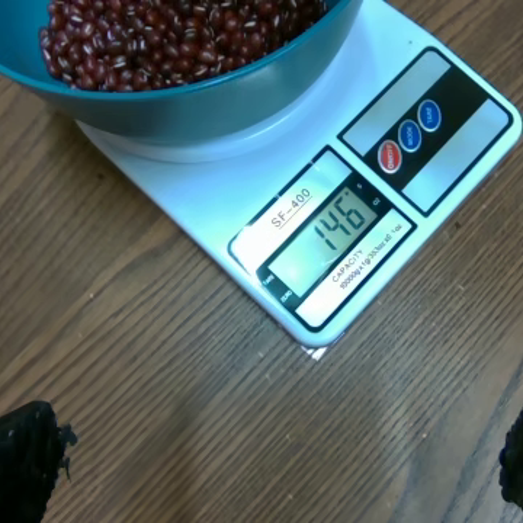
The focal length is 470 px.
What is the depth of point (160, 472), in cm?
20.6
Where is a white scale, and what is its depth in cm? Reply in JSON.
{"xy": [311, 198], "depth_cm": 21.4}
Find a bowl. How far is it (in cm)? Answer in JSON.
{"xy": [192, 114], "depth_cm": 15.6}
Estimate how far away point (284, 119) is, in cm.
22.0
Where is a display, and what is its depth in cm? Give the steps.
Position in the image: (327, 234)
Edges: (283, 281), (360, 200)
Size in the image = sqrt((360 - 283)**2 + (281 - 200)**2) = 112 px
Actual size ~ 5.1 cm
Distance from the camera = focal length * actual size / size in the image = 470 * 5.1 / 112 = 21.4 cm
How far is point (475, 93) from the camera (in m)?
0.23
